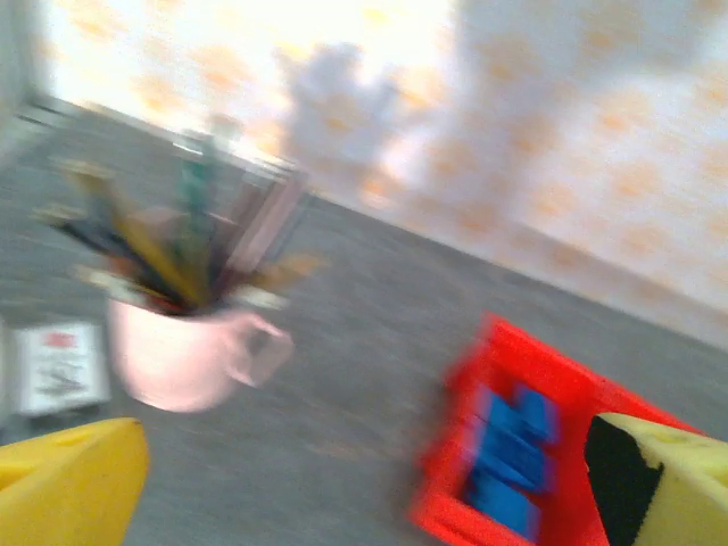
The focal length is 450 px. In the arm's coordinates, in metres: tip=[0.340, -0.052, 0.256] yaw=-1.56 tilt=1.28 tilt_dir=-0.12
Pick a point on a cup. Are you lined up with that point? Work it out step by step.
Cup: at (175, 360)
Where the gripper would land if it went straight down: below the image
Gap right in the image ≈ -0.059 m
Gap up in the image ≈ 0.123 m
Image right, in the arm's axes = (cos(yaw), sin(yaw)) = (cos(-1.56), sin(-1.56)) = (0.011, -1.000)
Image up, in the arm's axes = (-sin(yaw), cos(yaw)) = (1.000, 0.011)
Move = gap right * image right + gap up * image up = -0.059 * (0.011, -1.000) + 0.123 * (1.000, 0.011) = (0.122, 0.060) m
Goal = tip + move = (0.340, -0.052) + (0.122, 0.060) = (0.462, 0.008) m
Length of the move = sqrt(0.122^2 + 0.060^2) = 0.136 m
Lined up (within 0.02 m)? 0.136 >= 0.02, so no
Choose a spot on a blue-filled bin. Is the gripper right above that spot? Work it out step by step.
Blue-filled bin: at (454, 454)
Where the gripper would land if it went straight down: below the image
Gap right in the image ≈ 0.133 m
Gap up in the image ≈ 0.090 m
Image right, in the arm's axes = (cos(yaw), sin(yaw)) = (cos(-1.56), sin(-1.56)) = (0.011, -1.000)
Image up, in the arm's axes = (-sin(yaw), cos(yaw)) = (1.000, 0.011)
Move = gap right * image right + gap up * image up = 0.133 * (0.011, -1.000) + 0.090 * (1.000, 0.011) = (0.091, -0.132) m
Goal = tip + move = (0.340, -0.052) + (0.091, -0.132) = (0.431, -0.184) m
Length of the move = sqrt(0.091^2 + (-0.132)^2) = 0.160 m
Lined up (within 0.02 m)? 0.160 >= 0.02, so no
